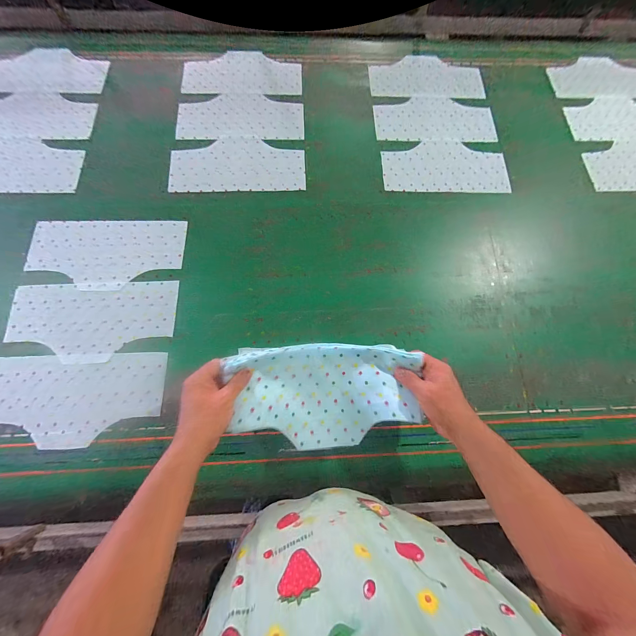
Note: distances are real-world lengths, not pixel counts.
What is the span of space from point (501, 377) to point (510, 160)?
569mm

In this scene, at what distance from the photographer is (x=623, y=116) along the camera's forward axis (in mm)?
781

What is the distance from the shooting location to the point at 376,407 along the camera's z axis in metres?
0.440

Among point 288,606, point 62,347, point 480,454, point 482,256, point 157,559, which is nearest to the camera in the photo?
point 288,606

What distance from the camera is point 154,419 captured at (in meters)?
0.506

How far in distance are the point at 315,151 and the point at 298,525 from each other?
2.539ft

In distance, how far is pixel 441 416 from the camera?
40.0 cm

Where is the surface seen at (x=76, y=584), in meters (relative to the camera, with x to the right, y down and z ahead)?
(-0.251, 0.276, 0.280)

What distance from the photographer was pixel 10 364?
1.729ft

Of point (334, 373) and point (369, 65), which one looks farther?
point (369, 65)

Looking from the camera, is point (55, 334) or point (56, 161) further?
point (56, 161)

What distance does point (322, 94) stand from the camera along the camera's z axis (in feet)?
2.488

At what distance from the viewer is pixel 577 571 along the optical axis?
11.60 inches

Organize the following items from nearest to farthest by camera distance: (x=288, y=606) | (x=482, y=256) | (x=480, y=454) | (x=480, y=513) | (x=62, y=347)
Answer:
(x=288, y=606), (x=480, y=454), (x=480, y=513), (x=62, y=347), (x=482, y=256)

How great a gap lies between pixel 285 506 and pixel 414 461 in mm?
275

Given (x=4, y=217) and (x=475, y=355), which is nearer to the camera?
(x=475, y=355)

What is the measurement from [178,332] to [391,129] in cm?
73.7

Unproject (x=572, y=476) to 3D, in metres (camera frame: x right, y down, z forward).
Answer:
(0.567, 0.353, 0.603)

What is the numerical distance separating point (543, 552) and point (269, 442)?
1.340ft

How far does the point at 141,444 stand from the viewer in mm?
499

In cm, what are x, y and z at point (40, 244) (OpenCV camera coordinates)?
(-61.5, -16.3, 59.7)

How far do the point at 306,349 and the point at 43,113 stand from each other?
94.2 cm

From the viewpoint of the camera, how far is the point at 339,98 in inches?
29.91
